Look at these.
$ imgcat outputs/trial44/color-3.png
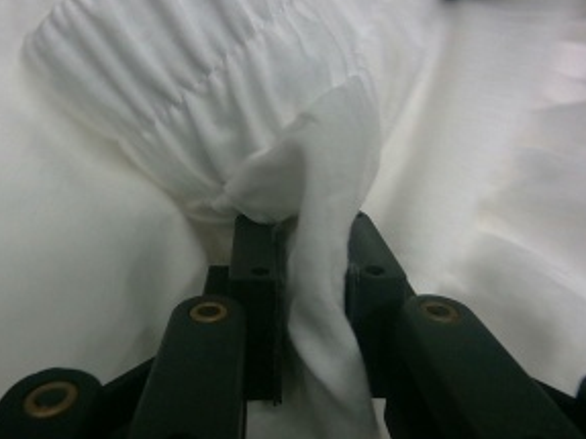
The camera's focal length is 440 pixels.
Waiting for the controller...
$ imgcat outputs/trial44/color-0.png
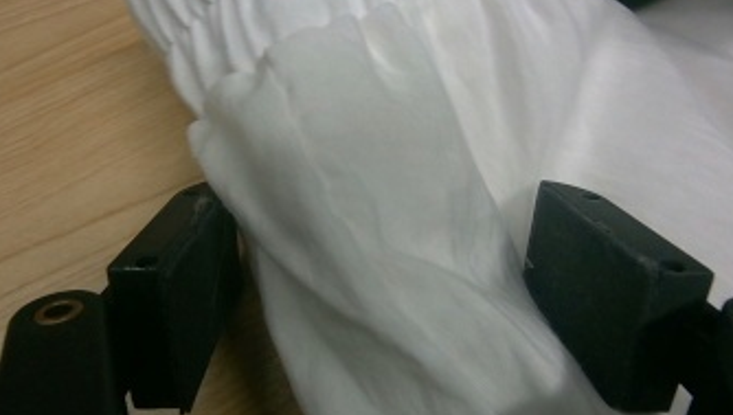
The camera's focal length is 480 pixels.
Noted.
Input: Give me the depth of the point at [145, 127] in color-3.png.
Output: about 12.1 centimetres
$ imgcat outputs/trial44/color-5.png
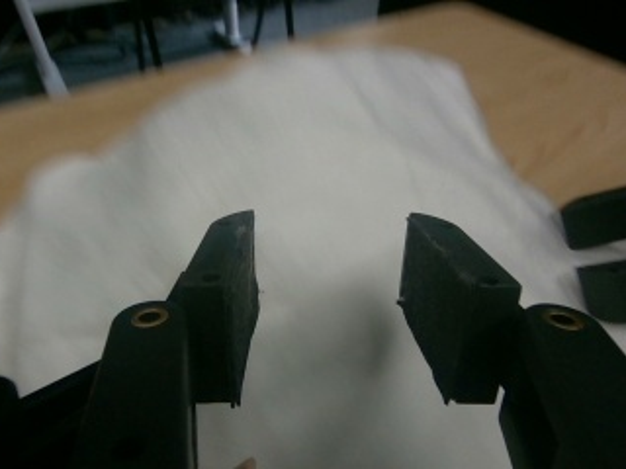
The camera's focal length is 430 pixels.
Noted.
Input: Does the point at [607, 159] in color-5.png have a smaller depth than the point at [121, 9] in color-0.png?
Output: nope
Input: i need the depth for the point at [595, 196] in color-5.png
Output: about 21.0 centimetres
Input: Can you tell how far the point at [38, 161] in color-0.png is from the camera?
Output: about 11.2 centimetres
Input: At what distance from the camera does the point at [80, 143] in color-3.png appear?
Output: about 13.0 centimetres
